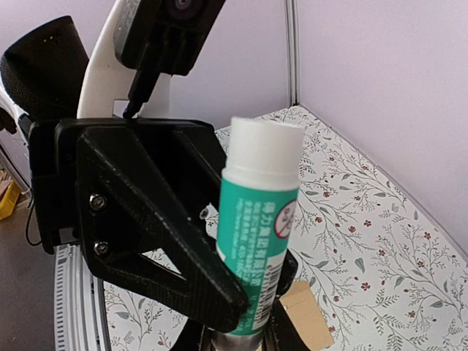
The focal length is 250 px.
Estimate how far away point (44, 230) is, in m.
0.086
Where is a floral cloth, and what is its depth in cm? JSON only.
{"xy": [384, 272], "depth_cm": 38.4}
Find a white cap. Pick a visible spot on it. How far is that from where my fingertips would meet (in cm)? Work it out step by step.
Where the fingertips would meet: pixel (238, 301), depth ≈ 9.3 cm
White cap: pixel (265, 148), depth ≈ 5.3 cm
Forward = object depth - fingertip depth = 5.3 - 9.3 = -4.0 cm
Right of the fingertips ≈ 0.5 cm
Down from the fingertips ≈ -5.8 cm
Straight-line distance = √(forward² + right² + down²) = √((-4.0)² + 0.5² + (-5.8)²) = 7.1 cm
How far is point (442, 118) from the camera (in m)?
0.367
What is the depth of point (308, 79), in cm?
76.7
